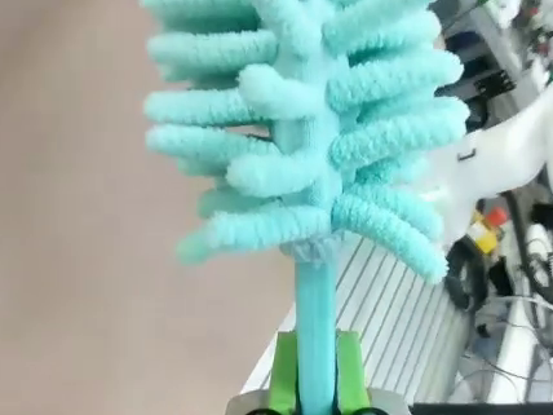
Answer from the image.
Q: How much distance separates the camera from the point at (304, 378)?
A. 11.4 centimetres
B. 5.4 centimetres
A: A. 11.4 centimetres
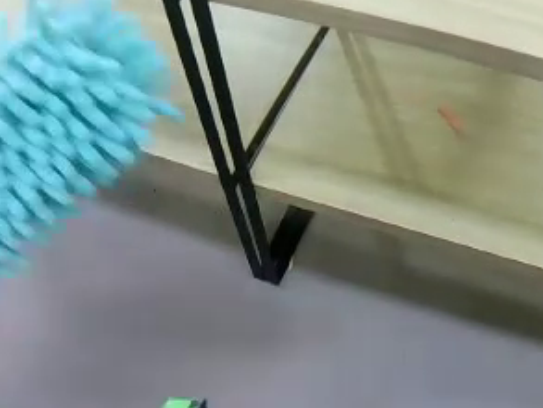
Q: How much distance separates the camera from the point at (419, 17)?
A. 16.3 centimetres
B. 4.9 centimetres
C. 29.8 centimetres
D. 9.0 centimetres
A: C. 29.8 centimetres
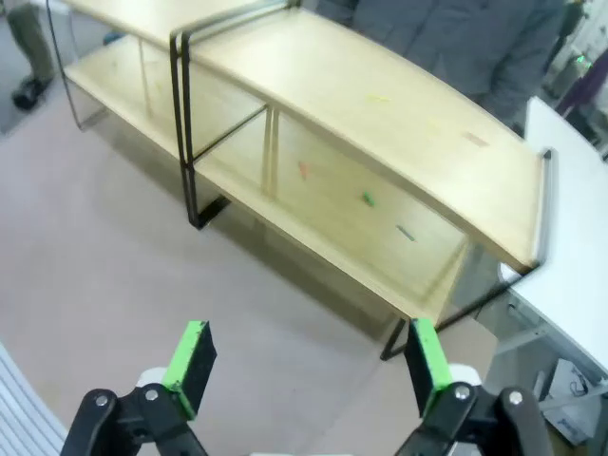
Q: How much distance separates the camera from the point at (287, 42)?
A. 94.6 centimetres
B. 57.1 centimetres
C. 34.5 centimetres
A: C. 34.5 centimetres
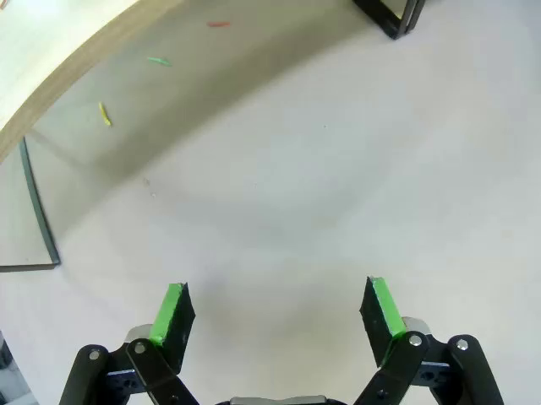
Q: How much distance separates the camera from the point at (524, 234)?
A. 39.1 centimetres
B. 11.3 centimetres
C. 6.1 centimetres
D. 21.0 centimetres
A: D. 21.0 centimetres
